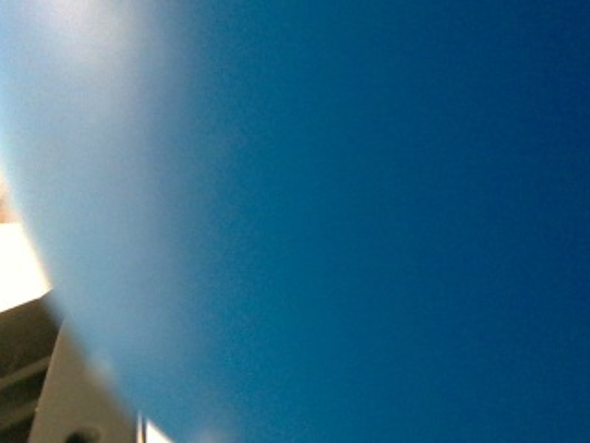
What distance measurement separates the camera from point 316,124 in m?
0.043

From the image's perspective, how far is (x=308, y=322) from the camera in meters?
0.050

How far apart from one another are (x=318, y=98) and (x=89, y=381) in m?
0.060

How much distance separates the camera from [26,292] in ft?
3.155

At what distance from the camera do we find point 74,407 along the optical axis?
62 mm

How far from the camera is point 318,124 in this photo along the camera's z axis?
4.3cm

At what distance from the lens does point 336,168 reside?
45 mm

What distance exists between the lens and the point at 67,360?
68mm

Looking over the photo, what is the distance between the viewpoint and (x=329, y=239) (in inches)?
1.84

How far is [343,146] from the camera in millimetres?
44

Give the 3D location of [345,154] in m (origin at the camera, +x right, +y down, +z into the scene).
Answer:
(0.005, -0.007, 0.044)

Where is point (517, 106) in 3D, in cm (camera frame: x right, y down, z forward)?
(2.2, -1.1, 4.1)

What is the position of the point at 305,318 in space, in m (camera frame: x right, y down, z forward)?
(0.001, 0.012, 0.050)
